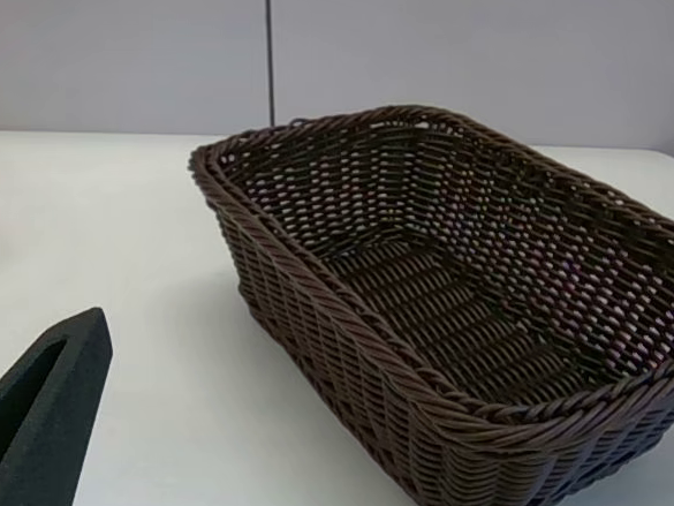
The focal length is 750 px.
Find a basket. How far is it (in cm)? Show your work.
Position in the image: (469, 287)
Edge pixels: (317, 392), (570, 169)
Size in pixels = √((570 - 317)² + (392 - 169)²) = 337 px
Actual size ≈ 19.0 cm
Depth = focal length × actual size / size in pixels = 750 × 19.0 / 337 = 42.3 cm
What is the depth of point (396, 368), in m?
0.295
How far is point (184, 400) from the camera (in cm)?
40.0
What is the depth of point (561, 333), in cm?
42.7
